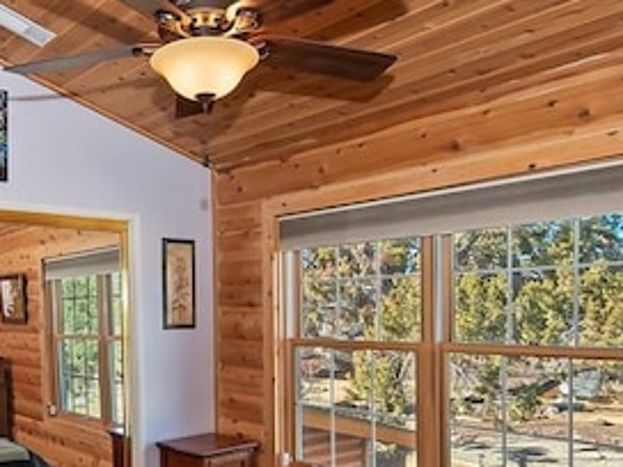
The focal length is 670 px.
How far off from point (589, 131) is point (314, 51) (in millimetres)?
1449

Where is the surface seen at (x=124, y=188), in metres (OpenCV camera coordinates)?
(-1.10, -0.26, 3.87)

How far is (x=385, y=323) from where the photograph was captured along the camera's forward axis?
11.9ft

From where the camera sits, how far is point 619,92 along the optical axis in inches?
116

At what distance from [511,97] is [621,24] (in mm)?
521

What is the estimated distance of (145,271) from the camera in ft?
12.9

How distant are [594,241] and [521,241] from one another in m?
0.29

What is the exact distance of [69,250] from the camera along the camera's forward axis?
3634 mm

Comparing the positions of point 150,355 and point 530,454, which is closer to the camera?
point 530,454

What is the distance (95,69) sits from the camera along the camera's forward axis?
332 centimetres

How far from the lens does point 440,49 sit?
298 cm

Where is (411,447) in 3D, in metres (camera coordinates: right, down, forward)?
(0.49, 1.10, 3.47)

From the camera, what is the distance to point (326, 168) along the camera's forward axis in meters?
3.83

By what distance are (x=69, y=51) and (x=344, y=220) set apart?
1.65 m

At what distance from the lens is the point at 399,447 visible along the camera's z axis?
11.6 ft

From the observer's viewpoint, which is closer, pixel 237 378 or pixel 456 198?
pixel 456 198

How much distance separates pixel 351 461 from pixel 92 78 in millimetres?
2484

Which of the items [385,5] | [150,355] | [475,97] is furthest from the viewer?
[150,355]

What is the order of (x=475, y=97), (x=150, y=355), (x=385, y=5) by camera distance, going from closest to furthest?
(x=385, y=5)
(x=475, y=97)
(x=150, y=355)

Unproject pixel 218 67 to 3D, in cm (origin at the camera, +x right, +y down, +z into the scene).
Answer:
(-25, -42, 176)

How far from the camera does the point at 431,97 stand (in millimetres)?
3323

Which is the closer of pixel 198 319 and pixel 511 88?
pixel 511 88

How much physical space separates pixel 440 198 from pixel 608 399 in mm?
1117
